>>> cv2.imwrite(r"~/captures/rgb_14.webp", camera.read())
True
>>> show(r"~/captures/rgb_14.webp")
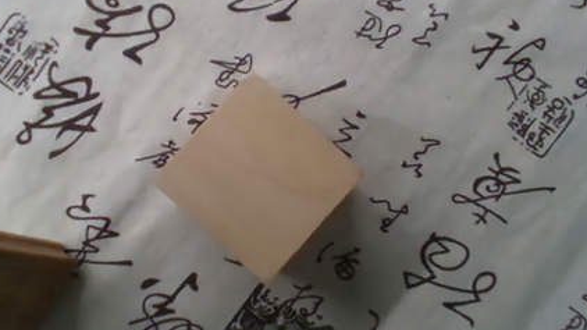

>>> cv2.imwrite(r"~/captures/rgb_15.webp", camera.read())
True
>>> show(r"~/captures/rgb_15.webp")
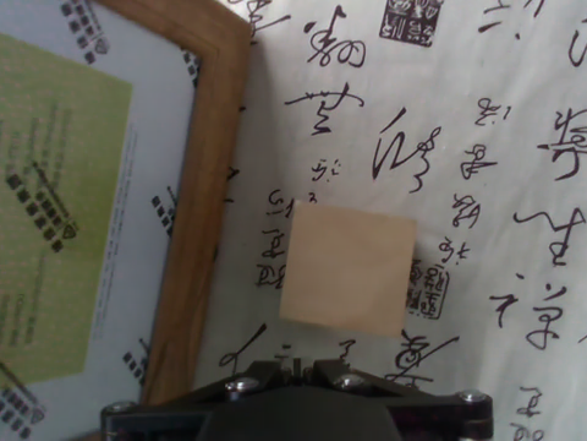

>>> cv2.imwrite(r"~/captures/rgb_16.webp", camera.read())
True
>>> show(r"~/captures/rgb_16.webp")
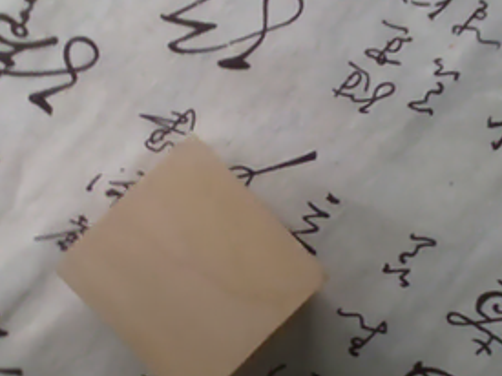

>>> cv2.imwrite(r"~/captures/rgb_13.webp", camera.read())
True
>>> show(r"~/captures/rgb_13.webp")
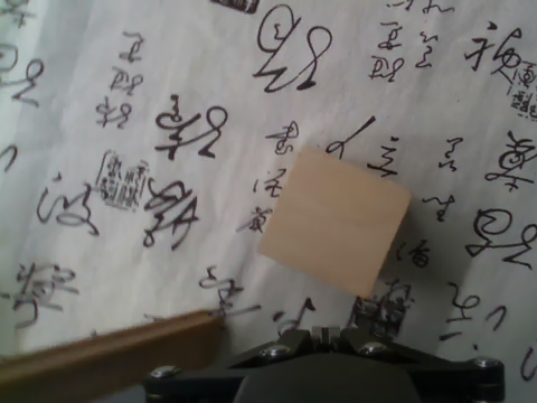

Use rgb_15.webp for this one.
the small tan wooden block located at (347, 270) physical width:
6 cm
